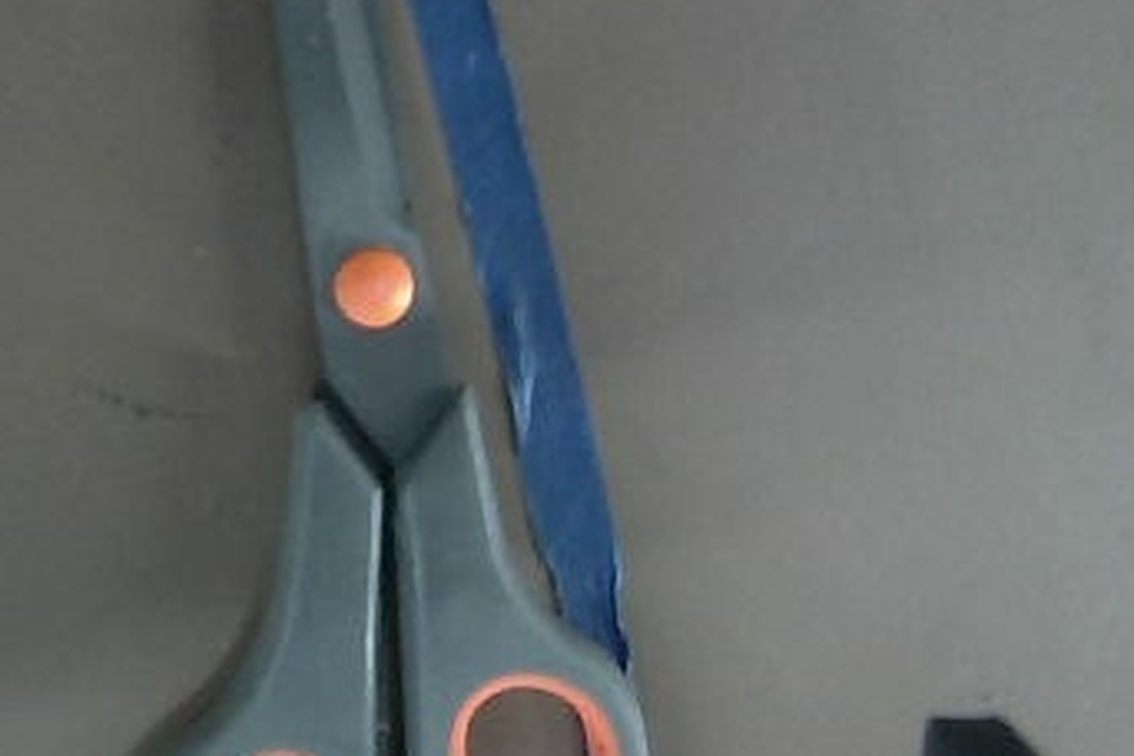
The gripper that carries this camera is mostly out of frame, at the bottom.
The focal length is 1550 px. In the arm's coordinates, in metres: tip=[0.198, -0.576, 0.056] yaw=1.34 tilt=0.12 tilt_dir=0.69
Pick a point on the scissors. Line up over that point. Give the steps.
Scissors: pixel (399, 628)
Spot straight below the gripper: (400, 552)
Error right in the image ≈ 0.000 m
Error up in the image ≈ -0.012 m
Image right, in the arm's axes = (cos(yaw), sin(yaw)) = (cos(1.34), sin(1.34)) = (0.229, 0.973)
Image up, in the arm's axes = (-sin(yaw), cos(yaw)) = (-0.973, 0.229)
Move = error right * image right + error up * image up = 0.000 * (0.229, 0.973) + (-0.012) * (-0.973, 0.229) = (0.012, -0.003) m
Goal = tip + move = (0.198, -0.576) + (0.012, -0.003) = (0.210, -0.579) m
Length of the move = sqrt(0.012^2 + (-0.003)^2) = 0.012 m
Lined up before moving (within 0.02 m)? 0.012 < 0.02, so yes
